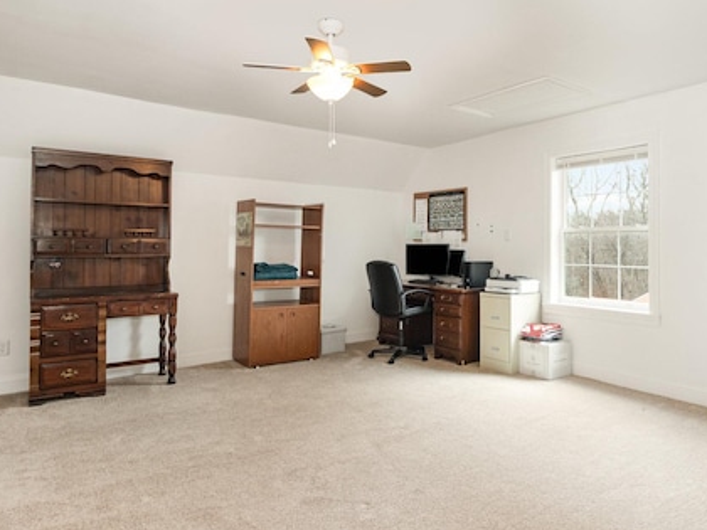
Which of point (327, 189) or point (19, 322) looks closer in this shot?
point (19, 322)

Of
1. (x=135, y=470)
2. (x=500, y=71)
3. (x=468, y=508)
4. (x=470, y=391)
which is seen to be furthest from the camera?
(x=470, y=391)

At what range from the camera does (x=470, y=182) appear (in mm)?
5757

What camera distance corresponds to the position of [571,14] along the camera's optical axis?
8.47ft

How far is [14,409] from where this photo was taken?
3968mm

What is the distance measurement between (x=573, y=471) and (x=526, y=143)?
11.2ft

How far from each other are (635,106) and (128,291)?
4692 millimetres

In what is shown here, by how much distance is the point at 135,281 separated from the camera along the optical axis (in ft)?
16.3

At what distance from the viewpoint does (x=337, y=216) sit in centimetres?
633

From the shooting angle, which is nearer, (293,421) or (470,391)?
(293,421)

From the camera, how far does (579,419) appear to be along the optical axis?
11.5ft

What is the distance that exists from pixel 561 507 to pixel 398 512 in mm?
773

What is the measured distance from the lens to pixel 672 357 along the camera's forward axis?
12.8 ft

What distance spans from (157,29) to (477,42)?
1.90m

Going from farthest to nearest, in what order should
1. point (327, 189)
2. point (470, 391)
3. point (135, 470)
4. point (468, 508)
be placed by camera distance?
point (327, 189) > point (470, 391) > point (135, 470) > point (468, 508)

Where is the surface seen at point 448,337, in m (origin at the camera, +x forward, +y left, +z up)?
(5.28, -1.02, -0.76)

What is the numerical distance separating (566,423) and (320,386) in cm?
203

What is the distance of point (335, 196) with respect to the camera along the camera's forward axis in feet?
20.7

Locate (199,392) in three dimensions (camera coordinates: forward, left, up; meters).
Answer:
(4.32, 1.26, -1.05)

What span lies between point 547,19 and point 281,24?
1483 millimetres

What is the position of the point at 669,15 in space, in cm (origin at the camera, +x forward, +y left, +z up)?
(256, -172, 135)

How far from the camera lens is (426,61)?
3337 millimetres
